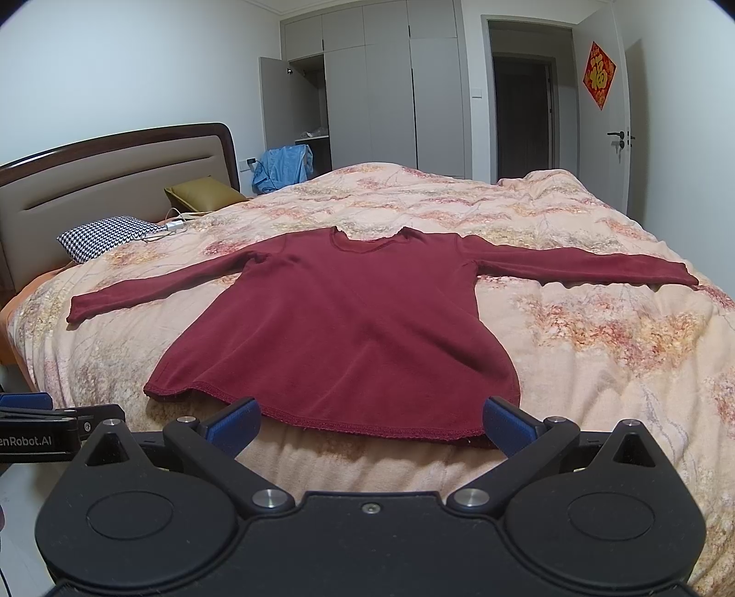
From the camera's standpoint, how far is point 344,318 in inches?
15.71

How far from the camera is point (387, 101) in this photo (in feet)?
8.706

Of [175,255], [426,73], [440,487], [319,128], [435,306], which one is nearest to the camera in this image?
[440,487]

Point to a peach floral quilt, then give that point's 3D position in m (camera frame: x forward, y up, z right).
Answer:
[597,349], at (0.322, -0.037, 0.250)

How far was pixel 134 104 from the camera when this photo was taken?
4.772ft

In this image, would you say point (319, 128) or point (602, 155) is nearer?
point (602, 155)

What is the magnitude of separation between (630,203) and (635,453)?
267.6 cm

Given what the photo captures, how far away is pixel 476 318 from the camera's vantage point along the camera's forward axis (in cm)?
38.5

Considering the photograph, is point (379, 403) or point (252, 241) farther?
point (252, 241)

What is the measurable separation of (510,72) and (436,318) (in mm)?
4546

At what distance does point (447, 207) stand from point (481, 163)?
2.060 metres

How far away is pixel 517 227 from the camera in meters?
0.758

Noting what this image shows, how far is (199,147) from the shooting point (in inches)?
72.50

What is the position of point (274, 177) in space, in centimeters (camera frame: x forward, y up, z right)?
(270.7, 119.3, -83.3)

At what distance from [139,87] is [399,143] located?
7.238 ft

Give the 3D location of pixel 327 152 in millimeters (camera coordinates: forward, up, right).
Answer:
(3137, 1625, -445)

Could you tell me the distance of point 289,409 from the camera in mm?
281

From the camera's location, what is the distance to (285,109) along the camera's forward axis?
291.2 cm
